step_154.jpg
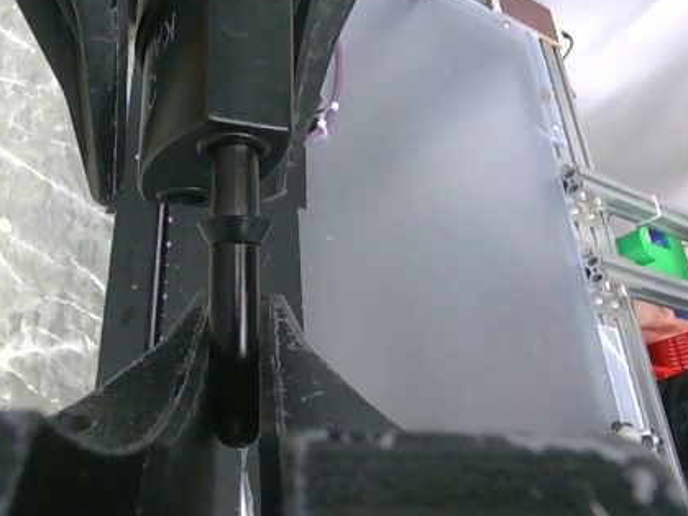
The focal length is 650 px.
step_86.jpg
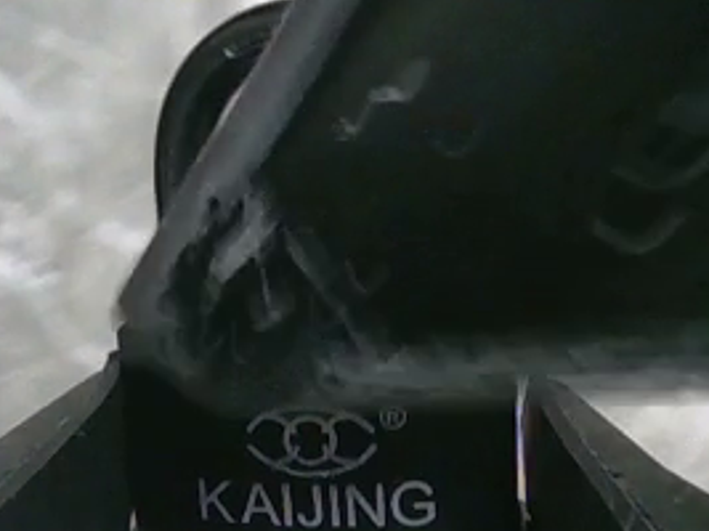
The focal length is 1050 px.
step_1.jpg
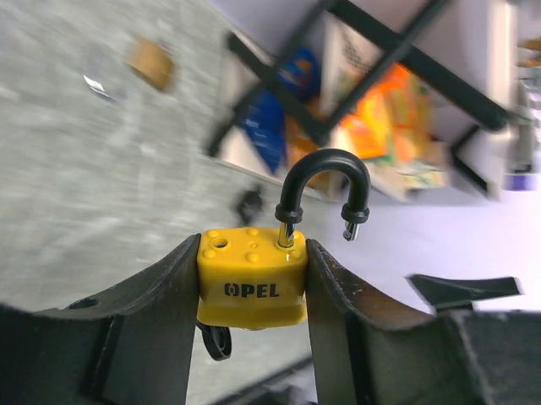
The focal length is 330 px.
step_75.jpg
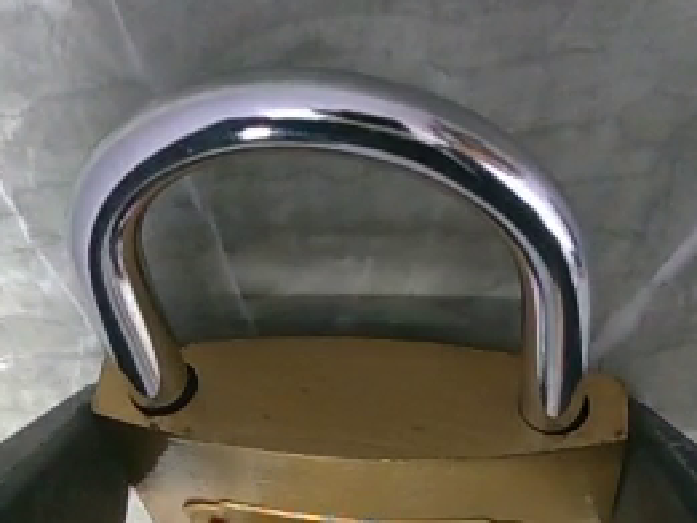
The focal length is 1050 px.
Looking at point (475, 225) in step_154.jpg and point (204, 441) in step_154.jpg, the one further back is point (475, 225) in step_154.jpg.
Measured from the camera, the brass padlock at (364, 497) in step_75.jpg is 13.4cm away.
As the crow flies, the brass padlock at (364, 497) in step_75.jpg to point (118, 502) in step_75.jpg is 3.4cm.
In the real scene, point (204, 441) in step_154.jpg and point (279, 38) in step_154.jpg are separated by 7.0cm, point to point.
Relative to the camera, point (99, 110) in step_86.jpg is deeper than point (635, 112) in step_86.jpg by 18.8cm.
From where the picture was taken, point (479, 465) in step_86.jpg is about 13.6cm away.
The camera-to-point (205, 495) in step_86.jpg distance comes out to 13.8cm.
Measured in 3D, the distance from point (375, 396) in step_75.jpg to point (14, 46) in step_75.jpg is 5.8cm.
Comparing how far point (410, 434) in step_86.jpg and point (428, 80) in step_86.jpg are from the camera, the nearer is point (428, 80) in step_86.jpg.
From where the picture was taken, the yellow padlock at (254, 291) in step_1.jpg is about 12.6cm away.
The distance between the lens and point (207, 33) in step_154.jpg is 10.4cm.
